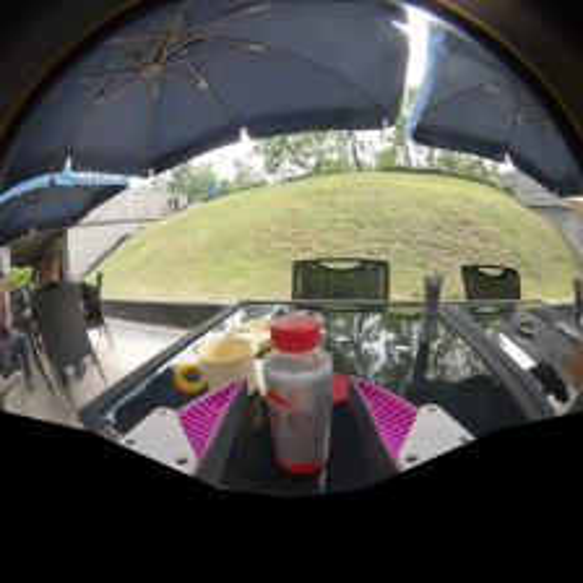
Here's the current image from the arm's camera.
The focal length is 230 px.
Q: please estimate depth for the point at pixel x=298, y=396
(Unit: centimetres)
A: 16 cm
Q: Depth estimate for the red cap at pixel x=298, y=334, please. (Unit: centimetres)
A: 16 cm
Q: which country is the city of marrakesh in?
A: marrakesh is in morocco.
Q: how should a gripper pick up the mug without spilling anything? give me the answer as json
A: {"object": "mug", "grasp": "hold it by the handle or around the sides", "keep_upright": true, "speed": "slow and steady", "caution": "there may be liquid inside, so don't tilt it"}
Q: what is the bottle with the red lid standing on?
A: the glass-topped table
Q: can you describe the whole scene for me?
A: it's an outdoor seating area with a dark glass-topped table, black chairs and big dark blue umbrellas overhead. a bottle and a cream mug with a yellow-orange handle sit on the table between the gripper's pink-ribbed fingers. behind it there's a grassy slope with trees, and people are sitting off to the left.
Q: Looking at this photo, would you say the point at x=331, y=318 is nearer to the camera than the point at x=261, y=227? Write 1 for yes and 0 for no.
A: 1
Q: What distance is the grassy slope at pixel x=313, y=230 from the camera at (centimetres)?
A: 401 cm
